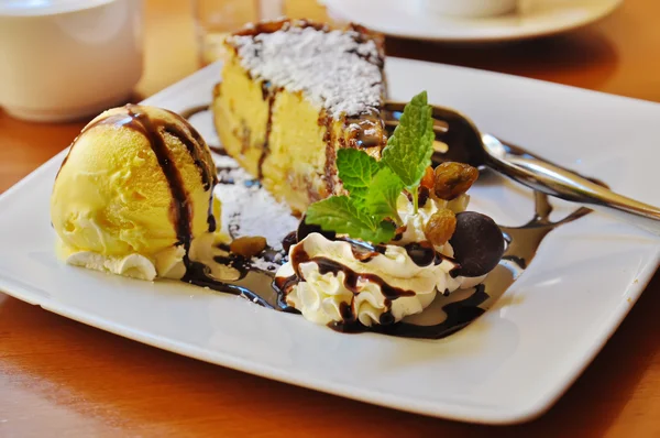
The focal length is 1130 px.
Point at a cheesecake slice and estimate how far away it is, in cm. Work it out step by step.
Position in the image: (300, 103)
Edge pixels: (270, 189), (327, 26)
Apparent size = √((327 − 270)² + (189 − 26)²) = 173 px
True size ≈ 6.8 cm
Depth = focal length × true size / apparent size = 1130 × 6.8 / 173 = 44.4 cm
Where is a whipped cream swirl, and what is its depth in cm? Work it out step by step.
Position in the image: (372, 272)
Edge pixels: (284, 294), (451, 254)
Apparent size = √((451 − 284)² + (294 − 254)²) = 172 px
True size ≈ 5.1 cm
Depth = focal length × true size / apparent size = 1130 × 5.1 / 172 = 33.5 cm
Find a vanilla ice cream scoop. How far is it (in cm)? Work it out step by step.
Position in the image: (134, 195)
Edge pixels: (97, 267), (176, 116)
Apparent size = √((176 − 97)² + (267 − 116)²) = 170 px
True size ≈ 5.5 cm
Depth = focal length × true size / apparent size = 1130 × 5.5 / 170 = 36.6 cm
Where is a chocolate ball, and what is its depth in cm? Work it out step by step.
Position in the image: (476, 243)
Edge pixels: (474, 211), (479, 275)
Apparent size = √((479 − 474)² + (275 − 211)²) = 64 px
True size ≈ 2.0 cm
Depth = focal length × true size / apparent size = 1130 × 2.0 / 64 = 35.3 cm
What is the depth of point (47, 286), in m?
0.343
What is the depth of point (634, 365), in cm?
32.0
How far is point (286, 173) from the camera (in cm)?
45.2
